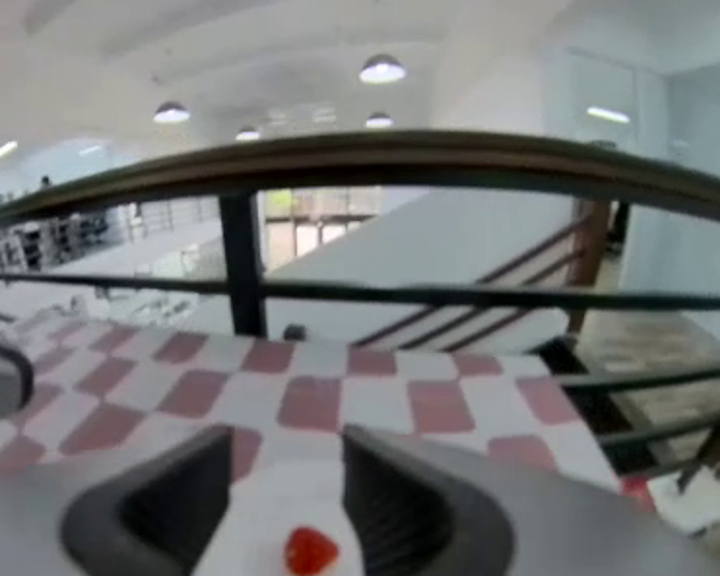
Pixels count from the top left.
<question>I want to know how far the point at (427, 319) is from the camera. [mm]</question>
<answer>2093 millimetres</answer>
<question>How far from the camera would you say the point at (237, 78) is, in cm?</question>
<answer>458.1 centimetres</answer>
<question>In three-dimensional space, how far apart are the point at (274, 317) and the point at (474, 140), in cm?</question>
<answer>209.6 centimetres</answer>
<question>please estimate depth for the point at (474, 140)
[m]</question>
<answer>0.368 metres</answer>
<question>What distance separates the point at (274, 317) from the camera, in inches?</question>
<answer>88.4 inches</answer>
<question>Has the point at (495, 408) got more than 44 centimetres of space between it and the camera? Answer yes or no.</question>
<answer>no</answer>
